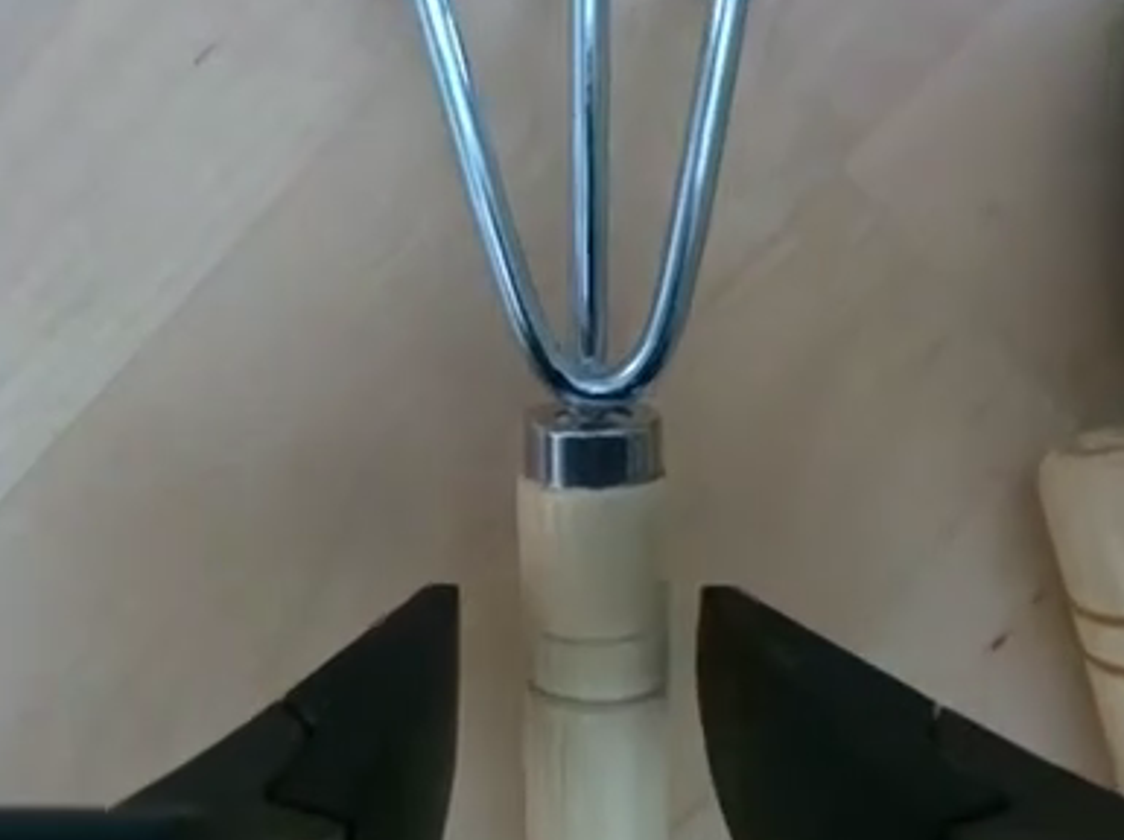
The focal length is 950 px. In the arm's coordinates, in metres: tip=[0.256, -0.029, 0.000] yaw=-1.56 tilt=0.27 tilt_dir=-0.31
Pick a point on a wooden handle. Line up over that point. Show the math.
Wooden handle: at (591, 628)
Where the gripper would land: (574, 626)
Offset right in the picture ≈ 0.001 m
Offset up in the picture ≈ 0.002 m
Picture right, in the arm's axes = (cos(yaw), sin(yaw)) = (cos(-1.56), sin(-1.56)) = (0.011, -1.000)
Picture up, in the arm's axes = (-sin(yaw), cos(yaw)) = (1.000, 0.011)
Move = offset right * picture right + offset up * picture up = 0.001 * (0.011, -1.000) + 0.002 * (1.000, 0.011) = (0.002, -0.001) m
New position = tip + move = (0.256, -0.029) + (0.002, -0.001) = (0.258, -0.030) m
Length of the move = sqrt(0.002^2 + (-0.001)^2) = 0.002 m
Lined up to begin with (within 0.02 m)? 0.002 < 0.02, so yes
